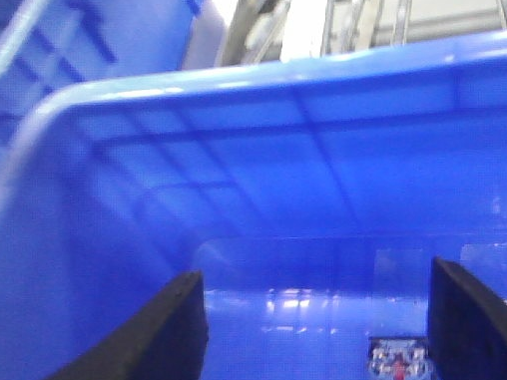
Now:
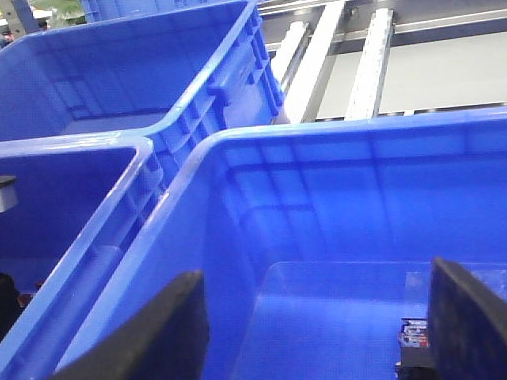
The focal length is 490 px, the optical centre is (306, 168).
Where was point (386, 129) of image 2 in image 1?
[321, 81]
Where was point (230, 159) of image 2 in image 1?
[90, 132]
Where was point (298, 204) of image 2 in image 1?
[213, 181]
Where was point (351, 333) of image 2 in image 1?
[304, 343]
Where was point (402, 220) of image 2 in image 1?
[363, 193]
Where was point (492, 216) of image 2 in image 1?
[493, 185]
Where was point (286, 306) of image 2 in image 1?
[219, 305]
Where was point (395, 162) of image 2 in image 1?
[344, 126]
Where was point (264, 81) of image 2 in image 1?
out of view
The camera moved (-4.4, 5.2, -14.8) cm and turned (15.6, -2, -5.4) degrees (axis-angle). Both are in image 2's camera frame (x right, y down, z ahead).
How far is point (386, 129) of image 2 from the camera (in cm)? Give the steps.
Match in image 1: (321, 81)
Lens distortion: small
Corrected for the turn = (321, 81) rotated by (-15.6, 2, 5.4) degrees = (340, 218)
Disparity in y = 218 − 129 = 89 px
Pixels from centre = 218 − 168 = 50 px
Depth = (focal length × move down − pixels from centre × move ahead) ÷ disparity = (490 × 5.2 − 50 × (-14.8)) ÷ 89 = (2548 − (-740)) ÷ 89 = 3288 ÷ 89 = 36.9 cm
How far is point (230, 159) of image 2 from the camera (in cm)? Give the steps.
Match in image 1: (90, 132)
Lens distortion: small
Corrected for the turn = (90, 132) rotated by (-15.6, 2, 5.4) degrees = (106, 247)
Disparity in x = 106 − 230 = -124 px
Pixels from centre = 106 − 306 = -200 px
Depth = (focal length × move right − pixels from centre × move ahead) ÷ disparity = (490 × (-4.4) − (-200) × (-14.8)) ÷ (-124) = (-2156 − 2960) ÷ (-124) = -5116 ÷ (-124) = 41.3 cm
